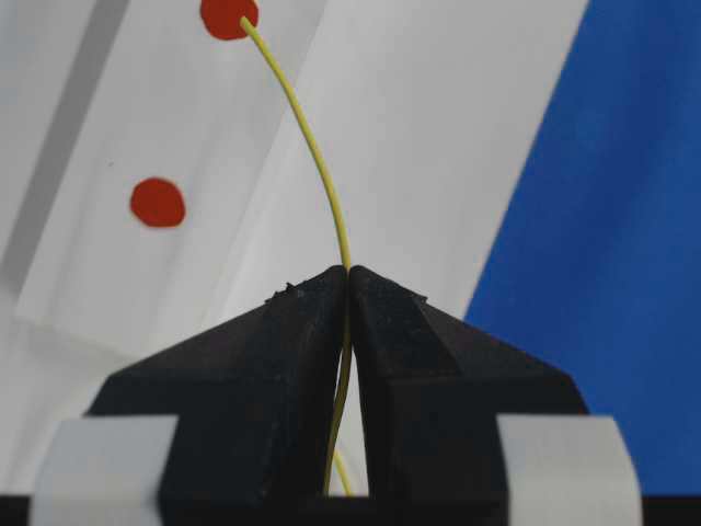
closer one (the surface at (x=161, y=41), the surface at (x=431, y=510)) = surface at (x=431, y=510)
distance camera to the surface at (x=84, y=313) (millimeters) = 214
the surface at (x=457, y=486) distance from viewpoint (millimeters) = 64
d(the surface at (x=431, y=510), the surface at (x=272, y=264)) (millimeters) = 178
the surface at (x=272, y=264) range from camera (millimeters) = 239
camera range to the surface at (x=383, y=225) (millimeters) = 242
